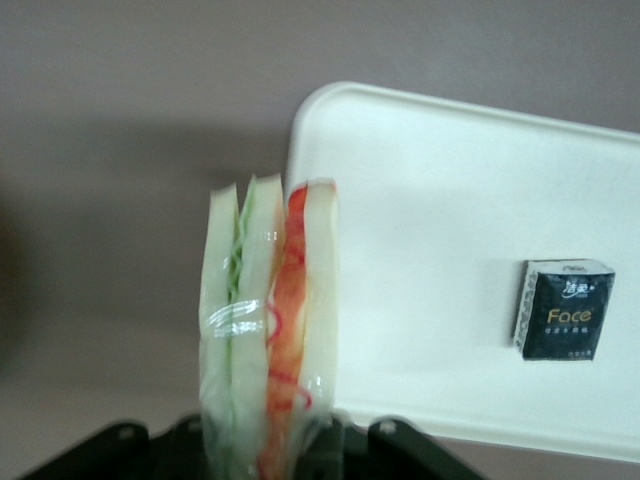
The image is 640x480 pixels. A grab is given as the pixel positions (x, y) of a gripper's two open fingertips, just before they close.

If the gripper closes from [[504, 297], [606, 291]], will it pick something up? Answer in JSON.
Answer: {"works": true}

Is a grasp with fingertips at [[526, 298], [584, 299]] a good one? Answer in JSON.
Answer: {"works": false, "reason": "too_narrow"}

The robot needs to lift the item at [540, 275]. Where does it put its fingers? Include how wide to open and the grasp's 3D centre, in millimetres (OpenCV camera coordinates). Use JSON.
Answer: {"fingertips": [[498, 298], [613, 298]], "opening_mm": 84, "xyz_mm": [172, 40, 284]}

